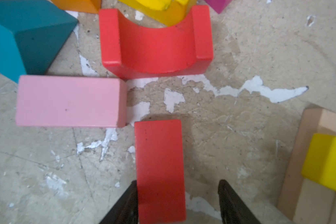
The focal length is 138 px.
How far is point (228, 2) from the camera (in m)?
0.104
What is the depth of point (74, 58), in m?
0.099
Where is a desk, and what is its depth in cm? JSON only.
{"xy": [247, 137], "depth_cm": 10.5}
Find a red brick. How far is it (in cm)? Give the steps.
Position in the image: (161, 170)
Endpoints: (136, 173), (183, 171)
Apparent size = √((183 − 136)² + (173 − 171)²) = 47 px
Actual size ≈ 2.9 cm
Depth = focal length × actual size / apparent size = 138 × 2.9 / 47 = 8.5 cm
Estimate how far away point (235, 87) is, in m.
0.106
